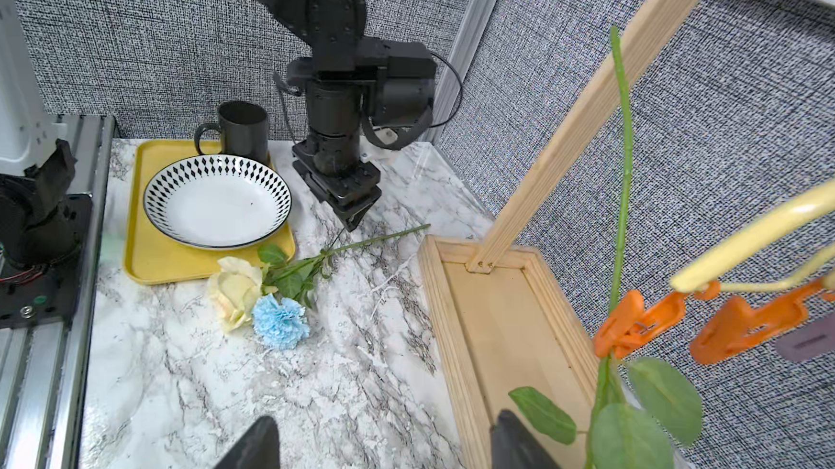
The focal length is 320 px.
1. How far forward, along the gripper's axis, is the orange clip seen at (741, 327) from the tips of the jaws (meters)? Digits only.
0.088
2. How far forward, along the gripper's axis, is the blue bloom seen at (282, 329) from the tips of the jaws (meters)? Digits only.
0.247
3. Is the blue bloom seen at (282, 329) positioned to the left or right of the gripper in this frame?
left
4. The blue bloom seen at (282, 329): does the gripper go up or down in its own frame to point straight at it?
down
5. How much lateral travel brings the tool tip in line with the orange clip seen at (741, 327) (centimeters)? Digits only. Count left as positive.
-20.5
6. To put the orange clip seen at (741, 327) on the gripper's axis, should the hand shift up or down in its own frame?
down
